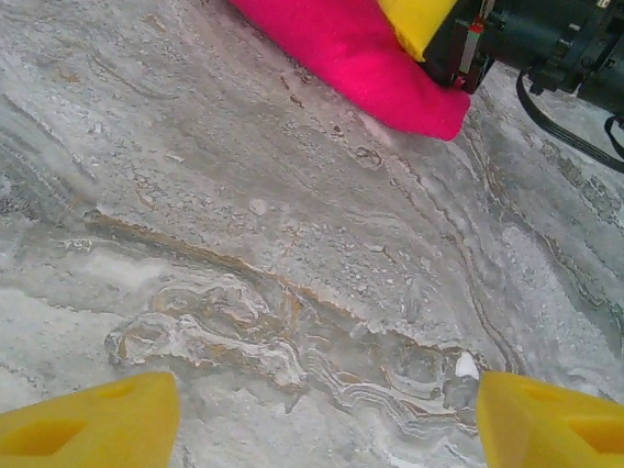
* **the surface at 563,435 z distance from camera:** 0.063m.
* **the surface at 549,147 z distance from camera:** 0.407m.
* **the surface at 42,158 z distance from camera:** 0.212m.
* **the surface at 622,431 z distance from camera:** 0.068m.
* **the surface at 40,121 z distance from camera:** 0.216m.
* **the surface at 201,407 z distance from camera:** 0.214m.
